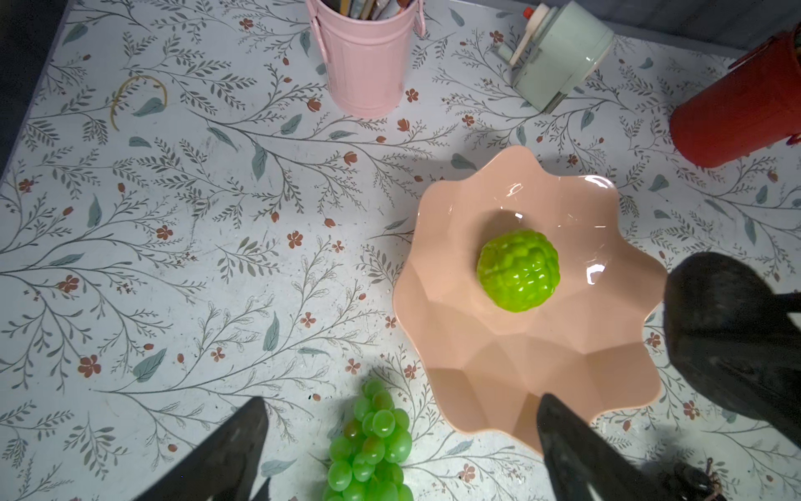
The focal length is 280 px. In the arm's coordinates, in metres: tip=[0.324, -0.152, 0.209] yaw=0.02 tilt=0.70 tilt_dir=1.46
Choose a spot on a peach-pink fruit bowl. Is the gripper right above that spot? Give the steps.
Peach-pink fruit bowl: pixel (568, 348)
Spot straight below the gripper: (375, 352)
Error right in the image ≈ 0.195 m
Error up in the image ≈ 0.002 m
Image right, in the arm's axes = (cos(yaw), sin(yaw)) = (cos(0.02), sin(0.02)) = (1.000, 0.020)
Image up, in the arm's axes = (-sin(yaw), cos(yaw)) = (-0.020, 1.000)
Move = error right · image right + error up · image up = 0.195 · (1.000, 0.020) + 0.002 · (-0.020, 1.000) = (0.195, 0.006) m
Target = tip + move = (0.324, -0.152) + (0.195, 0.006) = (0.519, -0.146) m
Length of the move = √(0.195² + 0.006²) = 0.195 m
Lined up (within 0.02 m)? 0.195 ≥ 0.02, so no
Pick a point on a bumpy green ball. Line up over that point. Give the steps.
Bumpy green ball: pixel (518, 259)
Spot straight below the gripper: (375, 352)
Error right in the image ≈ 0.118 m
Error up in the image ≈ 0.076 m
Image right, in the arm's axes = (cos(yaw), sin(yaw)) = (cos(0.02), sin(0.02)) = (1.000, 0.020)
Image up, in the arm's axes = (-sin(yaw), cos(yaw)) = (-0.020, 1.000)
Move = error right · image right + error up · image up = 0.118 · (1.000, 0.020) + 0.076 · (-0.020, 1.000) = (0.116, 0.078) m
Target = tip + move = (0.324, -0.152) + (0.116, 0.078) = (0.440, -0.074) m
Length of the move = √(0.116² + 0.078²) = 0.140 m
Already lined up (within 0.02 m)? 0.140 ≥ 0.02, so no
